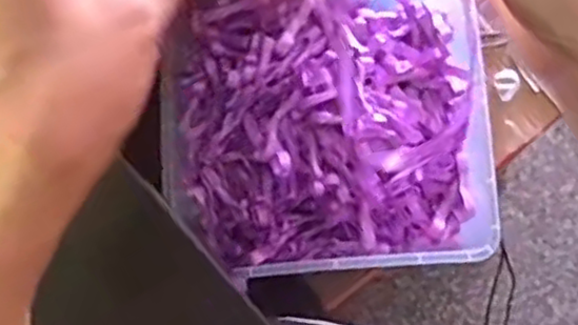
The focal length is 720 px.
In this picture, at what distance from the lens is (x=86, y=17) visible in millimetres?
211

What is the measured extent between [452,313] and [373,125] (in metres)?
0.477

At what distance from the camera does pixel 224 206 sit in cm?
69.2

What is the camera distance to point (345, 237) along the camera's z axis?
68.6 centimetres

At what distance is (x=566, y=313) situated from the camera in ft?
3.411

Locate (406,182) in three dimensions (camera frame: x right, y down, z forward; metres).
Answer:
(0.113, 0.019, 0.684)

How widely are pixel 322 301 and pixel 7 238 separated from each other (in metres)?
0.694

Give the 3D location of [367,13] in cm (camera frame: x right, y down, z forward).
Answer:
(8.1, -15.3, 74.0)

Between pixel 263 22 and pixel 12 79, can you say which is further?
pixel 263 22

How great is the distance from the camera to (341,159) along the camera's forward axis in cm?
66.5

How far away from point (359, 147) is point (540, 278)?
1.729 feet

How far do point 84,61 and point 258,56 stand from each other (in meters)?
0.497

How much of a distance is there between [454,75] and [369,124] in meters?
0.117

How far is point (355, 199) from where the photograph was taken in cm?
67.5

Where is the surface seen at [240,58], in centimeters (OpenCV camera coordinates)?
(-4.7, -10.2, 71.5)

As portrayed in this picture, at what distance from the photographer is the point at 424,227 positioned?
68.9 centimetres

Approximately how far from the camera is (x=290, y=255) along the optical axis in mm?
678

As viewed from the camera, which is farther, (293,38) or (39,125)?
(293,38)

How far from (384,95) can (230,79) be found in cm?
14.7

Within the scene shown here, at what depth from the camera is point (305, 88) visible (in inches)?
26.59

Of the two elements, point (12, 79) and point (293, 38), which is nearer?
point (12, 79)
